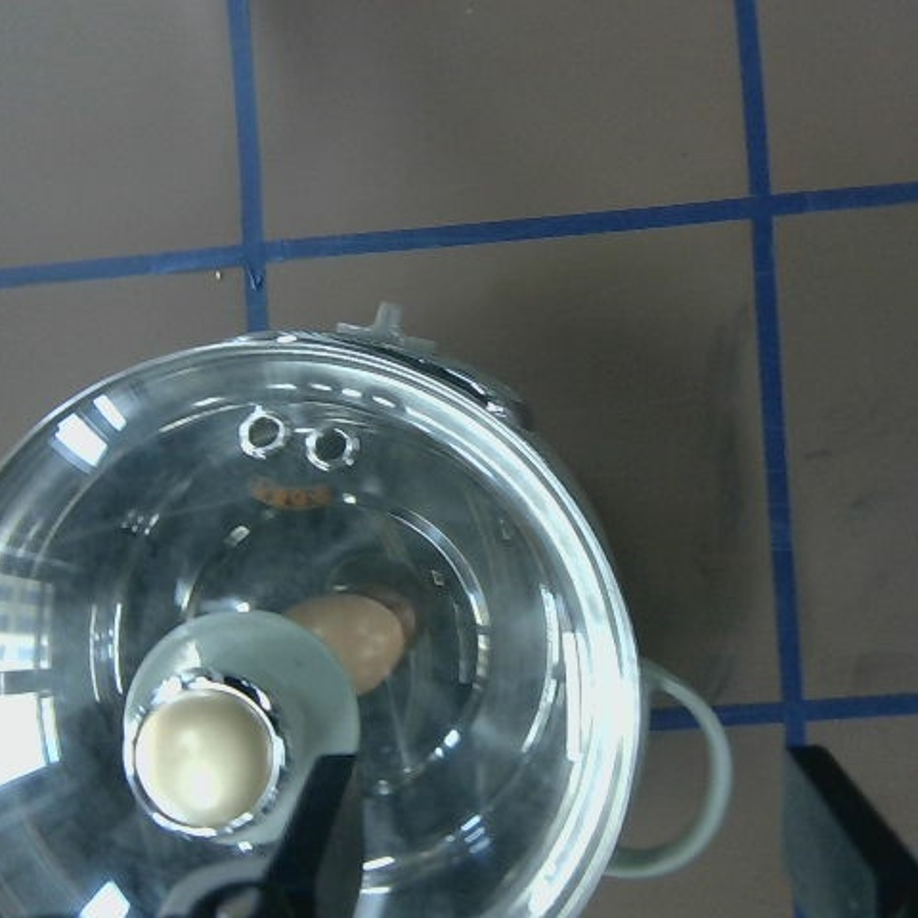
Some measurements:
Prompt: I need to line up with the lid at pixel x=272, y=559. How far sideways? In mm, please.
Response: My estimate is 109 mm left.

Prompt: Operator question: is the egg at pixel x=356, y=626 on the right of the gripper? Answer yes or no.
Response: No

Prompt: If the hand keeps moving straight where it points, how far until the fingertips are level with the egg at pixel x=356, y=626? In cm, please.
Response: Around 18.5 cm to go.

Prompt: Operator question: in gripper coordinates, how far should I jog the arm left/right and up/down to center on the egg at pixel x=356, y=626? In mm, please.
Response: The gripper should go 69 mm left and 24 mm down.

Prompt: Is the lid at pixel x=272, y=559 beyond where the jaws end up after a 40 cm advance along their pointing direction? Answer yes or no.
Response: No

